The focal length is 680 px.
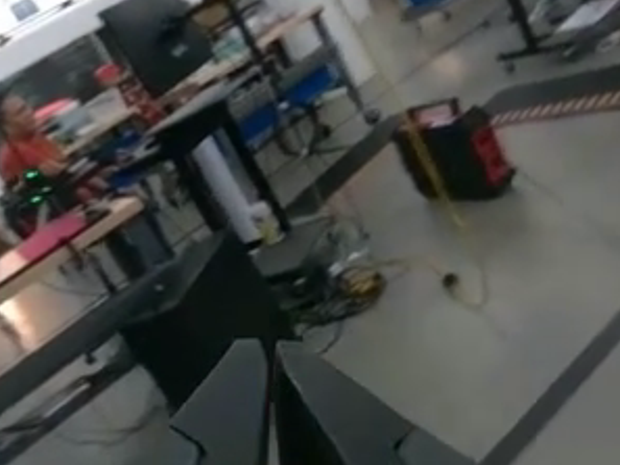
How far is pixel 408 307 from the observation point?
102.18 inches

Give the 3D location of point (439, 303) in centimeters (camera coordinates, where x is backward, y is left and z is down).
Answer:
(-252.6, -45.4, 25.8)

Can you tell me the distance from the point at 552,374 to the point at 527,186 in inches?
49.70

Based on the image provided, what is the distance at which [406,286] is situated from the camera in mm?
2733

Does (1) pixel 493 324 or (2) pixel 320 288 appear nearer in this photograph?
(1) pixel 493 324

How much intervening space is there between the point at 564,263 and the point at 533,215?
42.6cm

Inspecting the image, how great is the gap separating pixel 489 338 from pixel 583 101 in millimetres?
1813

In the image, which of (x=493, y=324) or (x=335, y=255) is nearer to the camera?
(x=493, y=324)

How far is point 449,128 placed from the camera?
3017 millimetres

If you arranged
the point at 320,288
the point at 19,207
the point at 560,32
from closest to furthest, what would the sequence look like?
the point at 19,207, the point at 320,288, the point at 560,32

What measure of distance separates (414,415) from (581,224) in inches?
39.65

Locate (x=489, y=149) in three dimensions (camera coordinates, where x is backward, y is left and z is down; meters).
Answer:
(-3.014, -0.743, -0.351)

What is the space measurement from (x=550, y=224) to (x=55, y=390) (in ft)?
6.800

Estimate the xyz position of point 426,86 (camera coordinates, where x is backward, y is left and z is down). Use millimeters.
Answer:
(-5125, -825, -1059)

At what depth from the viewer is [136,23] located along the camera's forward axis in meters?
2.785

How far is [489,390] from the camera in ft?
6.503

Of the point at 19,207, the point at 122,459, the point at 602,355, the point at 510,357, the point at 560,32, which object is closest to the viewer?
the point at 602,355

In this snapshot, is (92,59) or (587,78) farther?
(92,59)

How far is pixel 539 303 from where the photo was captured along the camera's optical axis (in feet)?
7.358

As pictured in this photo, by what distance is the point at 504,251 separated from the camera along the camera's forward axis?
2635mm

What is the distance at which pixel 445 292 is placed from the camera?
2571 mm

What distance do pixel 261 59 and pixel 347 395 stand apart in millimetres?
3133

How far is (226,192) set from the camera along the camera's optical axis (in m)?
3.435
